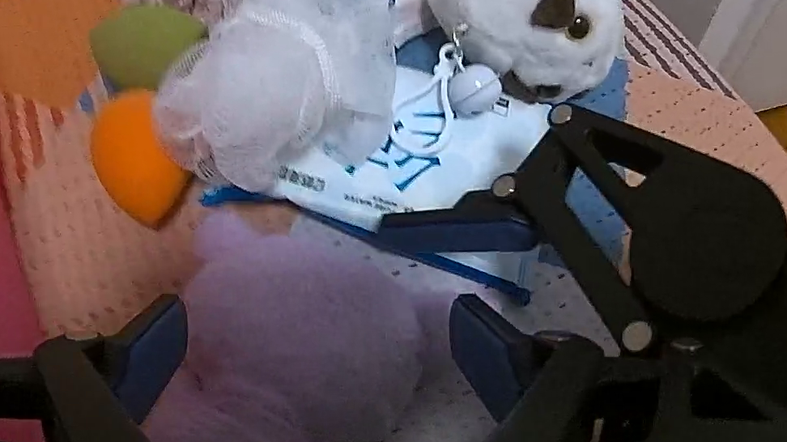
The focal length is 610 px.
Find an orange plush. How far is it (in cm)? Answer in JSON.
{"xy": [142, 179], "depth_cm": 20.9}
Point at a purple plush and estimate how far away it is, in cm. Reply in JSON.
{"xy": [286, 398], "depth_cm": 17.1}
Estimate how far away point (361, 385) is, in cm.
17.5
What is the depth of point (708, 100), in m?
0.250
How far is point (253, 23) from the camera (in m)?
0.186
